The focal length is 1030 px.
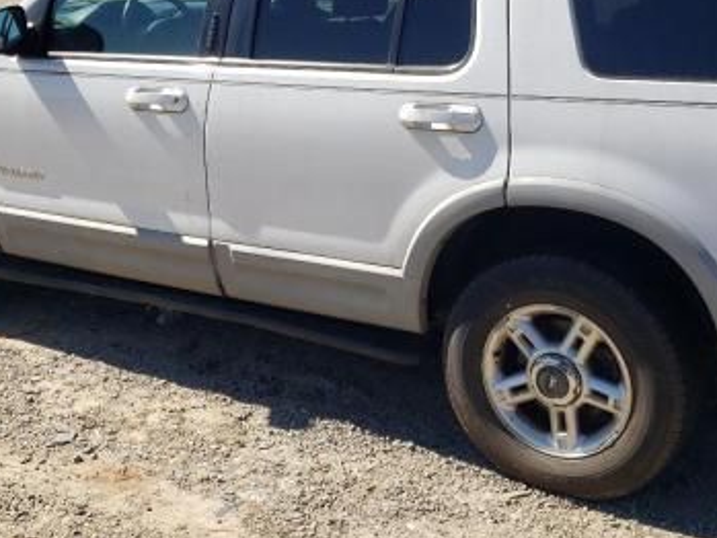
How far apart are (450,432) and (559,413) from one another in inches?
25.1

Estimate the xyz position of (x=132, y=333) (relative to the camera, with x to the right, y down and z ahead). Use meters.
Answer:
(-1.01, 0.29, 4.76)

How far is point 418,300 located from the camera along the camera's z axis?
3479 mm

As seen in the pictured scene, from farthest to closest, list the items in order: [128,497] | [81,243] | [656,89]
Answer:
[81,243] > [128,497] > [656,89]

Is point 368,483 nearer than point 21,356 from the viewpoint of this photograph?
Yes

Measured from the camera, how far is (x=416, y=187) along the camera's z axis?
10.9 feet

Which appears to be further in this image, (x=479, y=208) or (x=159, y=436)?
(x=159, y=436)

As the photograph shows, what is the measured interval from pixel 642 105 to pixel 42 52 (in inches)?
96.8

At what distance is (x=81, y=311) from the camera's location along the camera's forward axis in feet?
16.5

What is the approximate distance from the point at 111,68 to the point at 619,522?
8.08ft

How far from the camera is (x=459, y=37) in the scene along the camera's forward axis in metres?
3.23

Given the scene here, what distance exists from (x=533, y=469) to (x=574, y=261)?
2.40ft

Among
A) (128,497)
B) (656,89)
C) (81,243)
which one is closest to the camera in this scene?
(656,89)

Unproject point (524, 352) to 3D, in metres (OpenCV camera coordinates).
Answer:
(0.54, 0.27, 3.33)

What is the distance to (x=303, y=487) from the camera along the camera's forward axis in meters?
3.51

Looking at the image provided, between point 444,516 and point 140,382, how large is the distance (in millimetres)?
1528

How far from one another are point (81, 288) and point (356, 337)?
1280mm

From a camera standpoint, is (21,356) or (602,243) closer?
(602,243)

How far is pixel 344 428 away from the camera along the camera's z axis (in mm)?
3902

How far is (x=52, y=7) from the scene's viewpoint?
13.7ft

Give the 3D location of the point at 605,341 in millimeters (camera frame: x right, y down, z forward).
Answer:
(769, 227, 3177)

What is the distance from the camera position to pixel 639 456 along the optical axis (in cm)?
319

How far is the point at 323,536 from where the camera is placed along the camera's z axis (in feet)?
10.6
